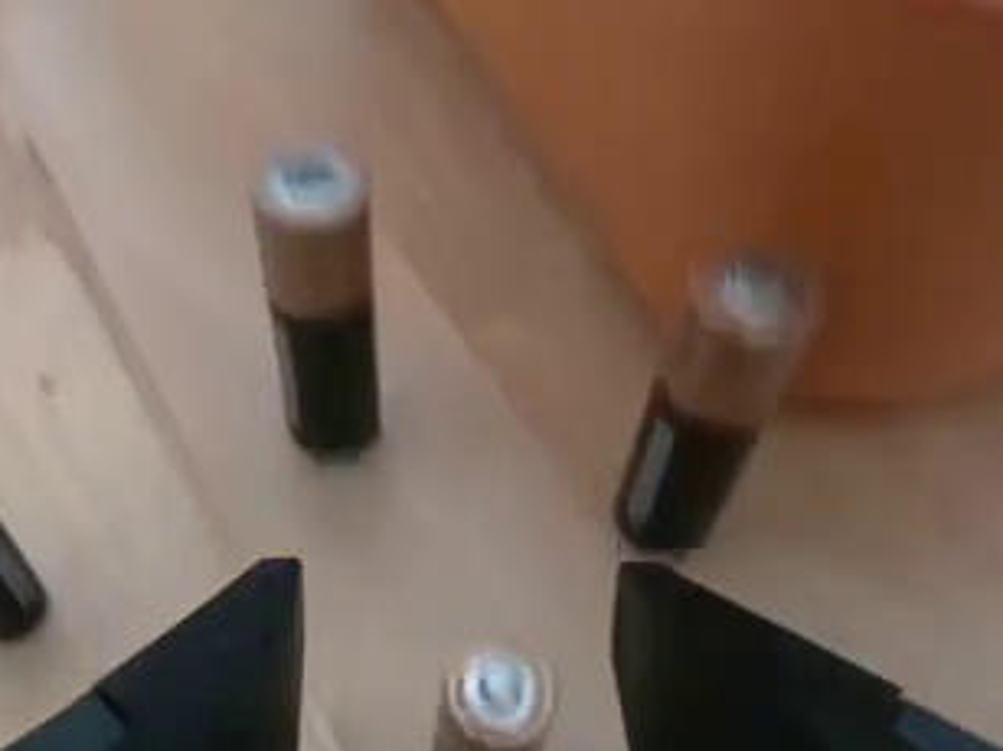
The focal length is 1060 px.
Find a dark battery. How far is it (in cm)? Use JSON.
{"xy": [746, 324], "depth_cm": 10.6}
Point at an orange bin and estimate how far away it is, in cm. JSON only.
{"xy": [971, 57], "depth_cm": 9.3}
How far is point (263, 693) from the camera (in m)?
0.080
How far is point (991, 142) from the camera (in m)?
0.100
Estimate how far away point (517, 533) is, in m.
0.147
